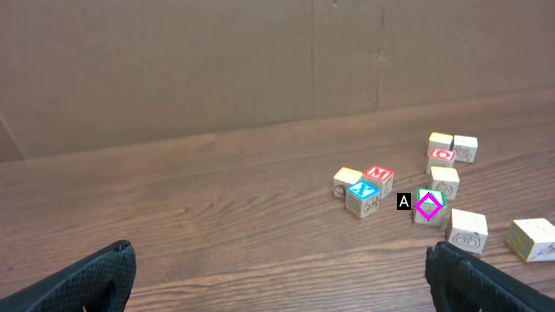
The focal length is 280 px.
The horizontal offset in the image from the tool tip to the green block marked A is 16.9 cm right.
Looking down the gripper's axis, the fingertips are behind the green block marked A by 18.8 cm.
